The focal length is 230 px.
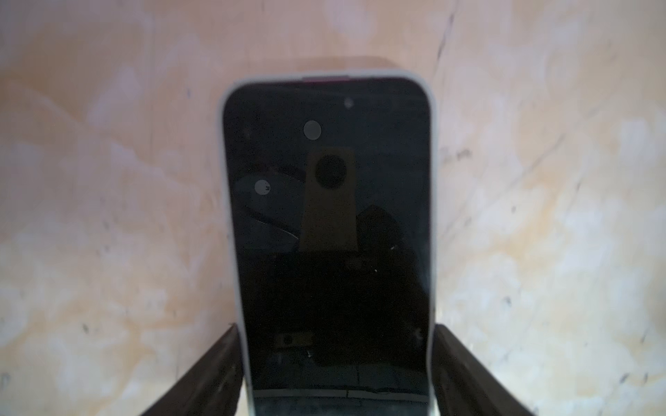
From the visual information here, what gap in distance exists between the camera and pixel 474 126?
0.093 meters

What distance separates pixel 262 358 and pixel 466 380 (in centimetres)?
7.0

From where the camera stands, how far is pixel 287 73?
87 millimetres

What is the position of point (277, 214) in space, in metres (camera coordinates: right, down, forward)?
(-0.021, 0.003, 0.083)

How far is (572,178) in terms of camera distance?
0.097 metres

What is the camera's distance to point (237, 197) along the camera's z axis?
81 mm

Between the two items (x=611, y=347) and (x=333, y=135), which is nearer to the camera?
(x=333, y=135)

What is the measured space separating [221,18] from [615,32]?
15.0 centimetres

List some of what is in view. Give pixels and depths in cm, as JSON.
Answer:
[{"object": "phone", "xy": [328, 234], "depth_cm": 8.4}, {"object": "bench", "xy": [108, 215], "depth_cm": 9.0}]

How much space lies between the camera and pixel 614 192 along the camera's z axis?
9.9 centimetres

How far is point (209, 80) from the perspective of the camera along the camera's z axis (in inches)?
3.39

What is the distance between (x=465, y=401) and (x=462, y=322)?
1.43 inches

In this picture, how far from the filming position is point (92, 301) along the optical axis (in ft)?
0.309

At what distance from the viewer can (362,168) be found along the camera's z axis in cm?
8.2

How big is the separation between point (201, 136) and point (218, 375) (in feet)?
0.250

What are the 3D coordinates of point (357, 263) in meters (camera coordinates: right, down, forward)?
(0.007, 0.020, 0.086)
